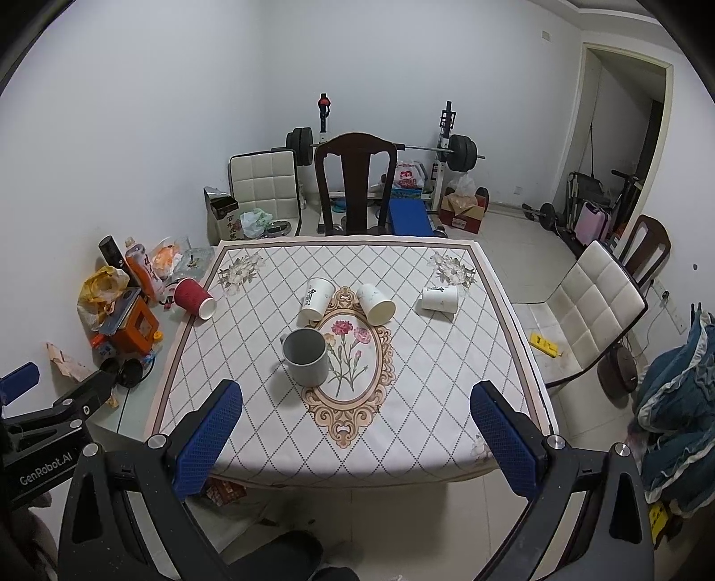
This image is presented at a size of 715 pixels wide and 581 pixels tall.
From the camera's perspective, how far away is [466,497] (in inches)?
35.04

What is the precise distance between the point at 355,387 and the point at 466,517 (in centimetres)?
90.6

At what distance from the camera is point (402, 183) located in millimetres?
2079

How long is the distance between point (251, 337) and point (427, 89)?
2389 mm

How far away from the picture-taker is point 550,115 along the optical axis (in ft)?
5.79

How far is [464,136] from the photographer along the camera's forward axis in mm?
1802

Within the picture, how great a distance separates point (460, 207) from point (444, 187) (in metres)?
0.26

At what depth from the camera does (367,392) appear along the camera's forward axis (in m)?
0.54

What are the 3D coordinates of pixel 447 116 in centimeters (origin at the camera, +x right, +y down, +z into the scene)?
(73.5, -148.1, 174.1)

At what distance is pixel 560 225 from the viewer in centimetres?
239.4

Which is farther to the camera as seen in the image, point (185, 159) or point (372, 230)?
point (372, 230)

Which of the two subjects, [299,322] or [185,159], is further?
[185,159]

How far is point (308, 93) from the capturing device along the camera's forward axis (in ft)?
5.89

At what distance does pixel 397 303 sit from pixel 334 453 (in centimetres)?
39.8

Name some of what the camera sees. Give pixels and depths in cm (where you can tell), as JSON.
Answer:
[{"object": "dark wooden chair", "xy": [355, 178], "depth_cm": 133.0}, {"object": "grey mug", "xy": [306, 357]}, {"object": "barbell rack", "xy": [450, 151], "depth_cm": 187.9}]

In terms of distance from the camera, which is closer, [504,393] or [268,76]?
[504,393]

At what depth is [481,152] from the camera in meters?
2.20

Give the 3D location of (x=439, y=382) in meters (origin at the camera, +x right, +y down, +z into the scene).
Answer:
(0.177, 0.169, 0.550)
